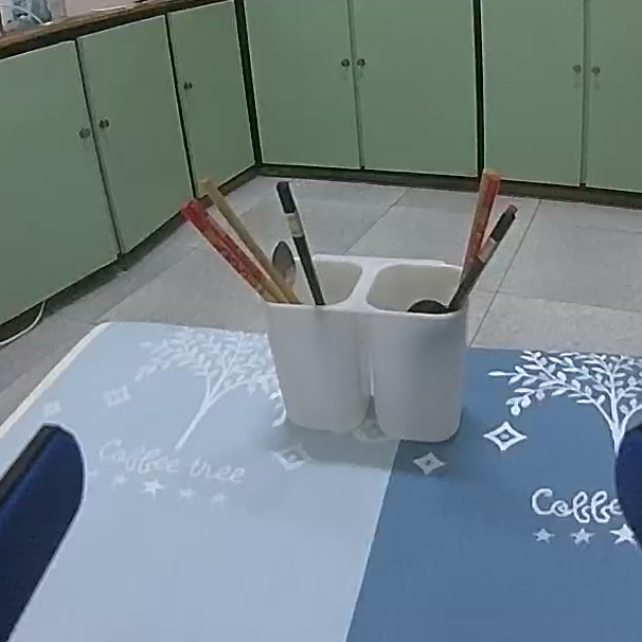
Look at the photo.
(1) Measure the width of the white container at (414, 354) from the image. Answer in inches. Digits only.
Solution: 2.7
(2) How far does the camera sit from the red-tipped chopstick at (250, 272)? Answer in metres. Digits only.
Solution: 0.452
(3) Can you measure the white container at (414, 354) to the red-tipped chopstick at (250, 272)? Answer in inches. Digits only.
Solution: 5.1
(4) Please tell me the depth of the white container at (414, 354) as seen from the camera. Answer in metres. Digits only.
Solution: 0.453
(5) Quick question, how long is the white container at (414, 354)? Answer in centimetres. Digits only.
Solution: 13.8
